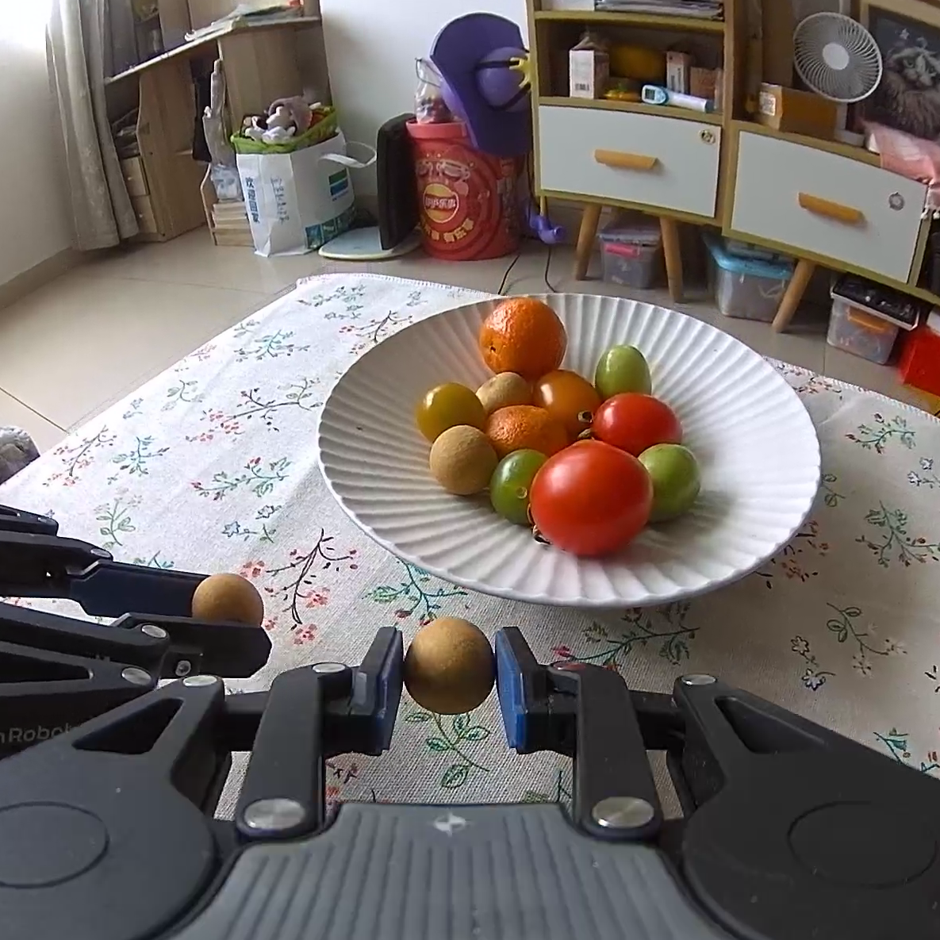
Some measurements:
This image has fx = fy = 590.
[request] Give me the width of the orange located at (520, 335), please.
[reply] 4.1 cm
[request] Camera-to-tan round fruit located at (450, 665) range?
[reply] 12.3 cm
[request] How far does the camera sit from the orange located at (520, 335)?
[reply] 25.9 cm
